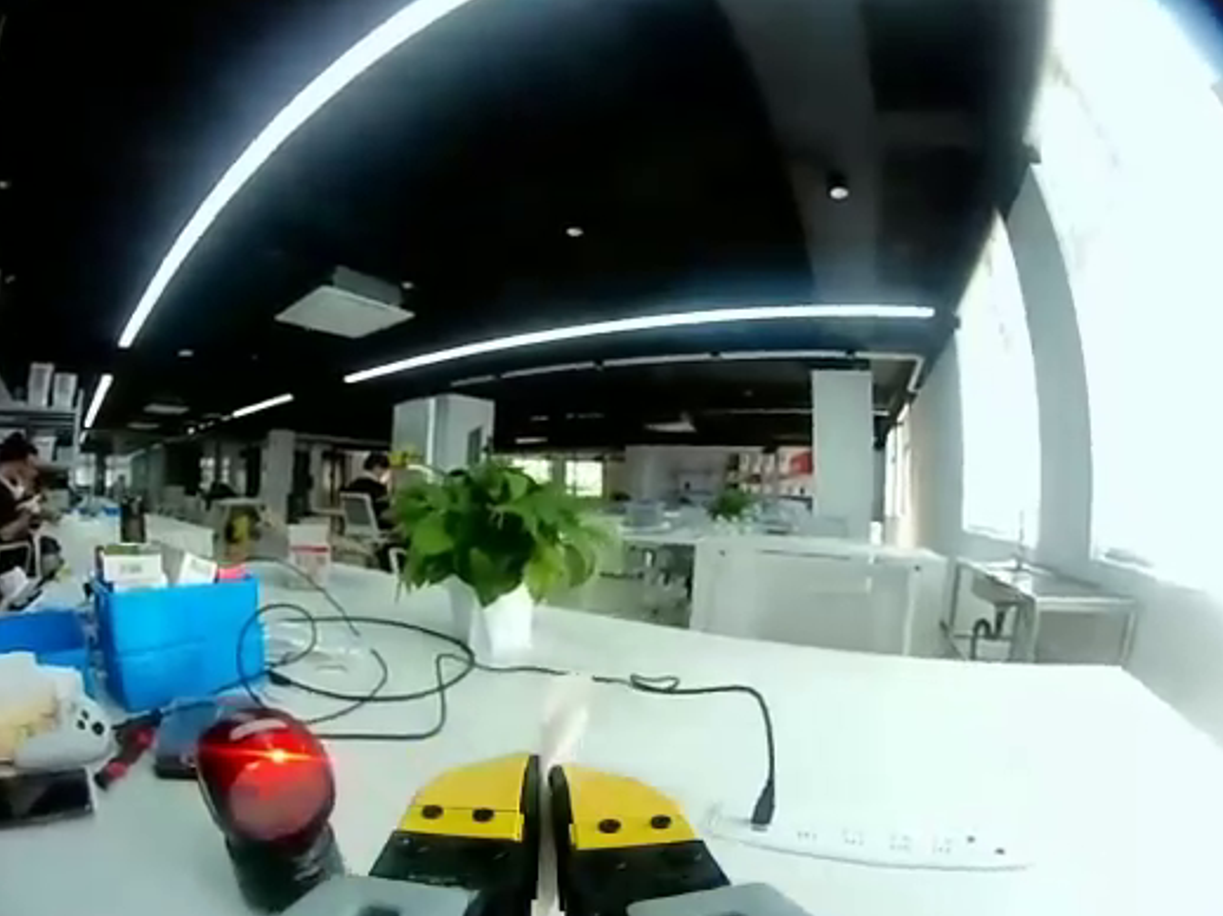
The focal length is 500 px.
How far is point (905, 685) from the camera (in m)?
0.600
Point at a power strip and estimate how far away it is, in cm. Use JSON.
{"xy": [898, 846], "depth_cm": 27.1}
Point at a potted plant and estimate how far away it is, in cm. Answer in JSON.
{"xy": [494, 532], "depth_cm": 73.0}
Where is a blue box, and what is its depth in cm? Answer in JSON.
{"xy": [178, 643], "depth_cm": 43.9}
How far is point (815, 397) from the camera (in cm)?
465.9
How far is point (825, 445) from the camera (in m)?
4.614
